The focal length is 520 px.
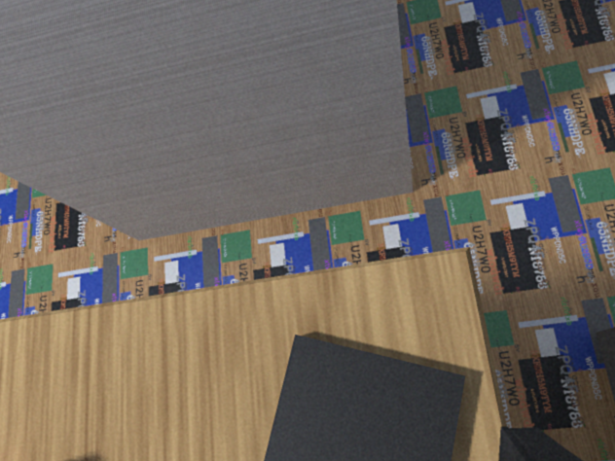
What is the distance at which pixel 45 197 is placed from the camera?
4.352 feet

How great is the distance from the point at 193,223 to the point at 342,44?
648 millimetres

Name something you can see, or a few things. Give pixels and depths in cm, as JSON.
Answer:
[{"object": "tile", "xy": [362, 408], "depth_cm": 18.1}]

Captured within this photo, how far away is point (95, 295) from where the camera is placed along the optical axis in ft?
3.988

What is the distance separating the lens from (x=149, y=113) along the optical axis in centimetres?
71.5

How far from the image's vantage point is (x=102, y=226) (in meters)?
1.265

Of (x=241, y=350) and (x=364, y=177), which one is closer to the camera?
(x=241, y=350)

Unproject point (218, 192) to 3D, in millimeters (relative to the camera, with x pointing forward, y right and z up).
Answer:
(1002, -173, 74)

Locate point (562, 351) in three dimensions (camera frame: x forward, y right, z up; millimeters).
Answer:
(965, 476, -226)

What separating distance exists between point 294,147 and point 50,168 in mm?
398

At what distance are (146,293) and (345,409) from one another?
3.540 ft

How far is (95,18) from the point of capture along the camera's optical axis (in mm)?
536

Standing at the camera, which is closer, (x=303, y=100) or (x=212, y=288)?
(x=212, y=288)

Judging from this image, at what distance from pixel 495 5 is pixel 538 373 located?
32.33 inches

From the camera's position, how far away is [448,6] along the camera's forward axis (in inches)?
48.13

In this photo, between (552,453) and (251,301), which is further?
(251,301)

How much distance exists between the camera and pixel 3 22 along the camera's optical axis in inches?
20.79

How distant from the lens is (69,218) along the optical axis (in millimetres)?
1292
